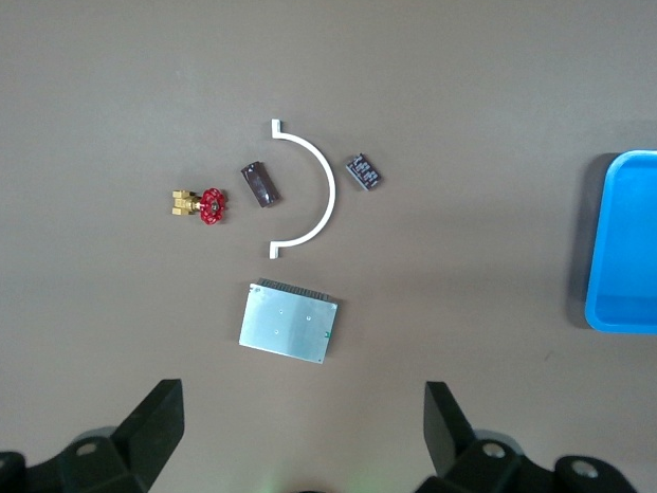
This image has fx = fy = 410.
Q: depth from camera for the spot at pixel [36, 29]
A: About 57.4 cm.
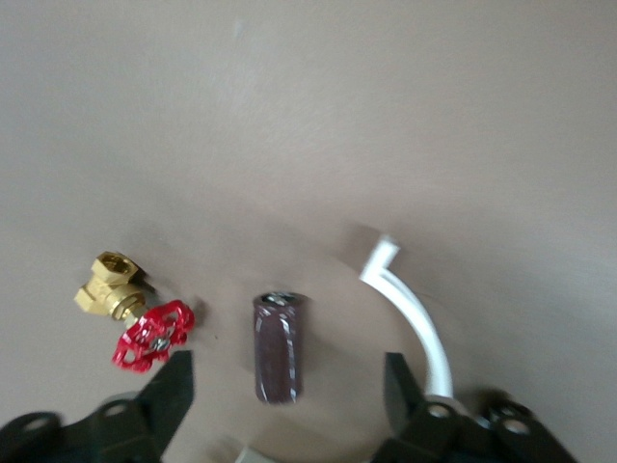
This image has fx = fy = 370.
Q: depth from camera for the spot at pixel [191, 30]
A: About 22.5 cm.
